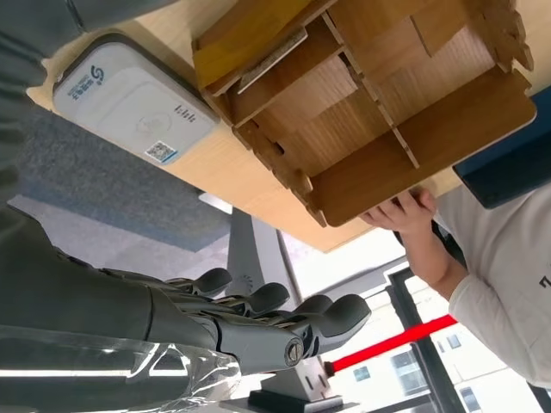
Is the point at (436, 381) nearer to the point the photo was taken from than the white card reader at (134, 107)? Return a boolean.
false
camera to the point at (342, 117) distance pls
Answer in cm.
Its depth is about 32.0 cm.
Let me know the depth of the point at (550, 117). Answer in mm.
Its depth is about 496 mm.
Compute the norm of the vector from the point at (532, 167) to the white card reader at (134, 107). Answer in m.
Close to 0.471 m.
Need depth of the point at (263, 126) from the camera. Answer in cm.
I'd estimate 31.8 cm.
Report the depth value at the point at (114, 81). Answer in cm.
I'd say 26.8 cm.
